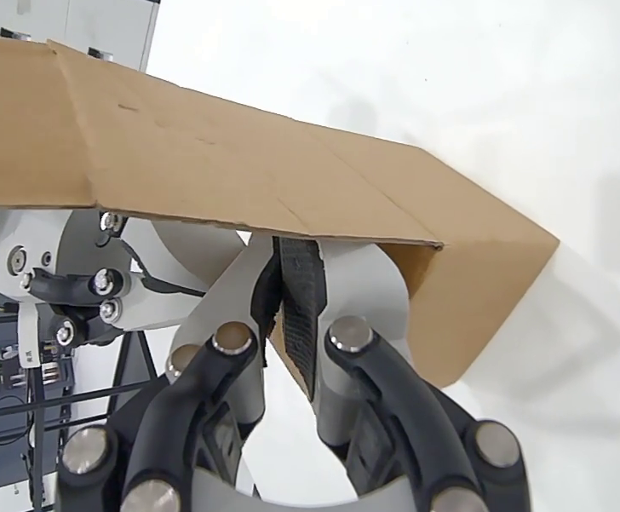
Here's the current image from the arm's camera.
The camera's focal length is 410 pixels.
<question>I need the depth offset of the point at (299, 425) relative to the point at (342, 387), please. Roughly is fine.</question>
<answer>203 mm.</answer>
<question>Please identify which of the point at (413, 404) and the point at (500, 94) is nearest the camera.</question>
<answer>The point at (413, 404).</answer>
<question>what depth is the point at (490, 480) at
Roughly is fine.</question>
<answer>66 mm.</answer>
<question>the depth at the point at (577, 278)? Roughly is fine.</question>
<answer>145 mm.</answer>
<question>How far away from the viewer does the point at (172, 412) sit? Roughly is fine.</question>
<answer>70 mm.</answer>
<question>Length of the straight line joining the point at (342, 387) and the point at (490, 480)? Roughly is fine.</question>
<answer>30 mm.</answer>
